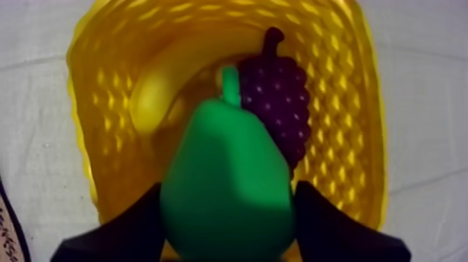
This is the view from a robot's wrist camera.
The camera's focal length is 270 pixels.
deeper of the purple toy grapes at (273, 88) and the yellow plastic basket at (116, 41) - the purple toy grapes
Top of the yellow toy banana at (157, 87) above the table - 4.2cm
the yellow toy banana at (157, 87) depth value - 18.9cm
